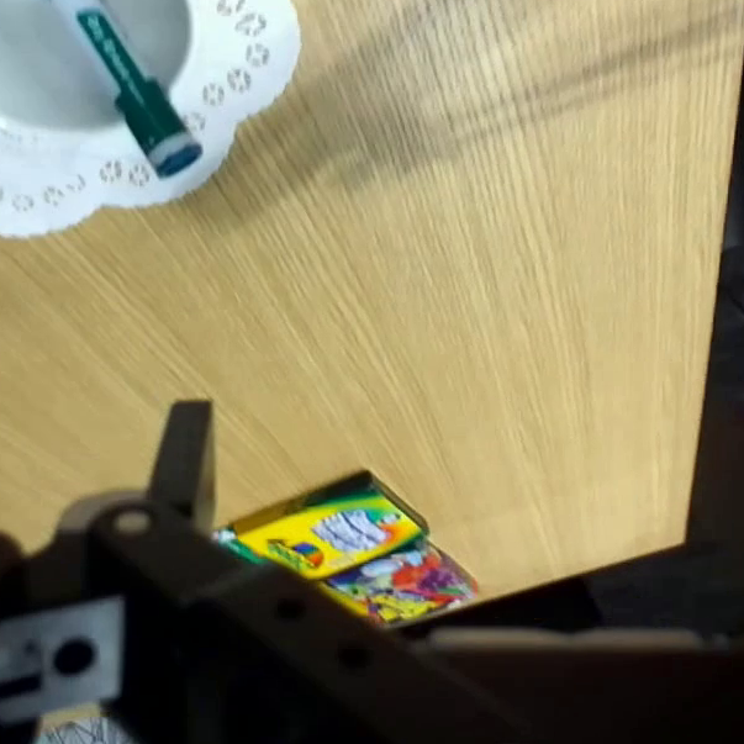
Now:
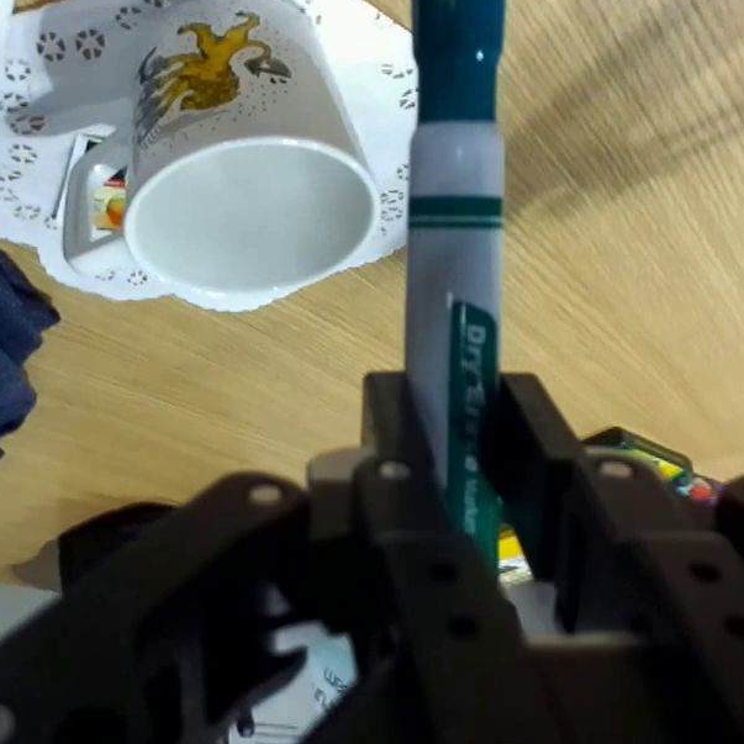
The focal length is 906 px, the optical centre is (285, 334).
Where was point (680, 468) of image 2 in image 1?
[419, 528]
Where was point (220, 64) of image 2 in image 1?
out of view
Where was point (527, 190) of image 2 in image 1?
[323, 148]
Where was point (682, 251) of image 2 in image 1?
[451, 258]
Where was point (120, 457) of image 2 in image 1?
out of view
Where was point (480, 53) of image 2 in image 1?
moved
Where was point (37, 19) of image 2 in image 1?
out of view
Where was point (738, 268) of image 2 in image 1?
[495, 290]
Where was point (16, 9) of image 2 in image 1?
out of view
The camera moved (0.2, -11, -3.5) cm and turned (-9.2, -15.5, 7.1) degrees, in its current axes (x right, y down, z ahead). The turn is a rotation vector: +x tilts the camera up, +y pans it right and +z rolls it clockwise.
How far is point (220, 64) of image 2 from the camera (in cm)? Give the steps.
Same point in image 1: out of view, so can't triangulate
Estimated depth ≈ 31.8 cm
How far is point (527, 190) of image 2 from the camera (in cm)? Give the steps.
Same point in image 1: (323, 148)
Lens distortion: small
Corrected for the turn = (323, 148) rotated by (9.2, 15.5, -7.1) degrees = (550, -44)
Disparity in y = -44 - 190 = -234 px
Pixels from centre = -44 - 334 = -378 px
Depth = (focal length * move down - pixels from centre * move ahead) / disparity = (906 * (-11) - (-378) * (-3.5)) / (-234) = (-9966 - 1323) / (-234) = -11289 / (-234) = 48.2 cm
